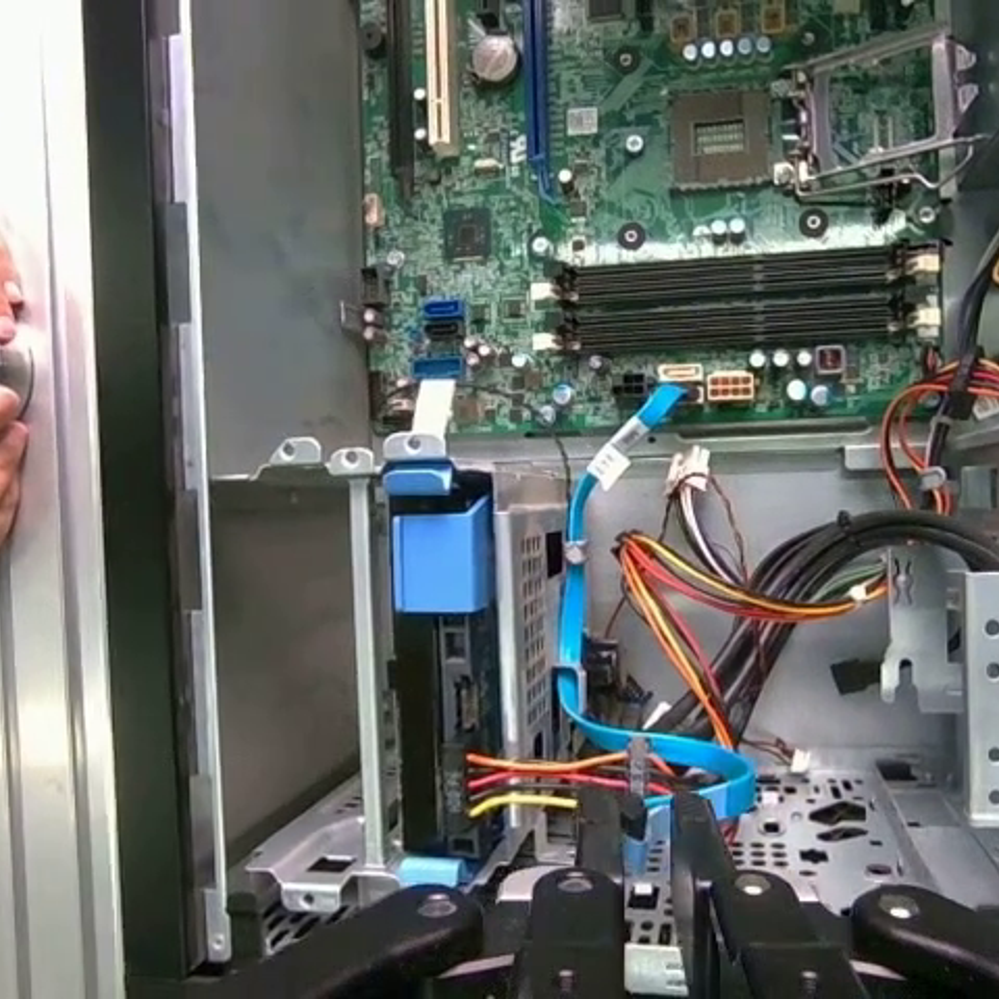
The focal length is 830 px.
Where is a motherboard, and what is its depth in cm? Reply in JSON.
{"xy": [629, 196], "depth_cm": 34.8}
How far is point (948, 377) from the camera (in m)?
0.30
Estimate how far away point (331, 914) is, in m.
0.23
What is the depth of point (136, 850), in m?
0.22
